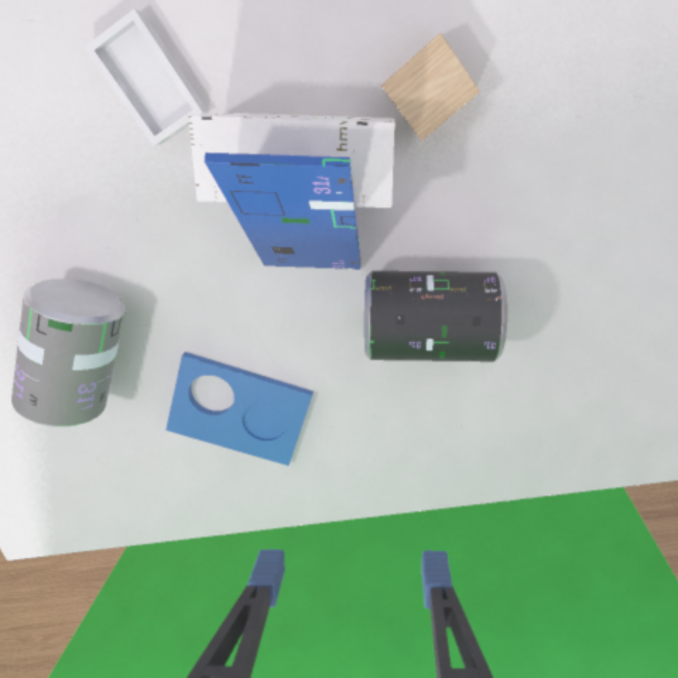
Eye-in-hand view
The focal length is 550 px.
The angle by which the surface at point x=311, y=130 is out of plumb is 90 deg.
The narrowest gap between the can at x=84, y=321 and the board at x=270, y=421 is 2.1 inches.
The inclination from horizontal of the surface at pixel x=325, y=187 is 53 deg.
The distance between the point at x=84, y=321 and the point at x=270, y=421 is 7.4 inches.
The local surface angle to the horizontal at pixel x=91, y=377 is 56 deg.
